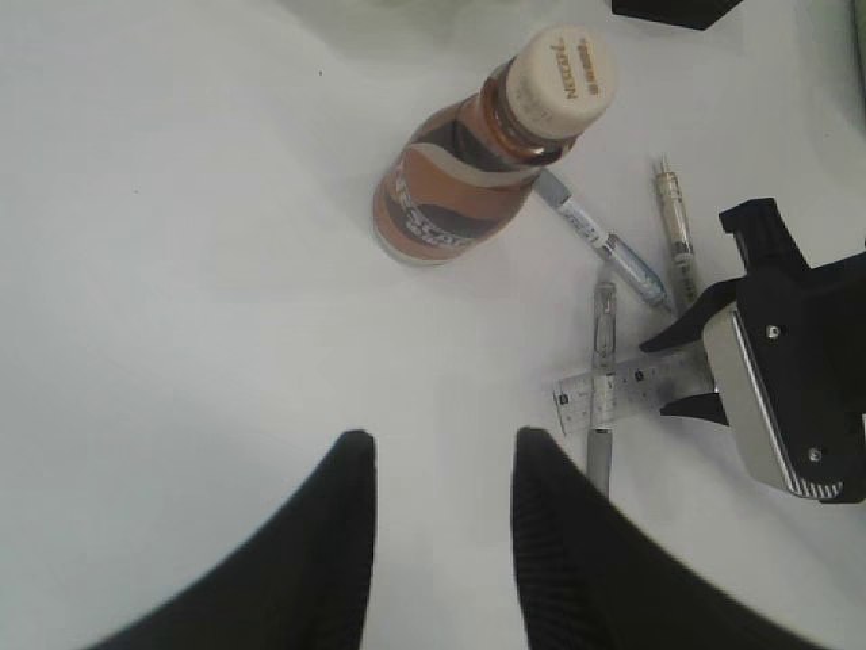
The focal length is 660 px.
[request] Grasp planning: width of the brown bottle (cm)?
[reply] 4.2
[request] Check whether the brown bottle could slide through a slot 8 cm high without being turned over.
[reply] No
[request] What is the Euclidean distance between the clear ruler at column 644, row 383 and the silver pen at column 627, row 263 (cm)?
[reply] 7.1
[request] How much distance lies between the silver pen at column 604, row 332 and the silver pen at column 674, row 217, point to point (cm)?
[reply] 9.1
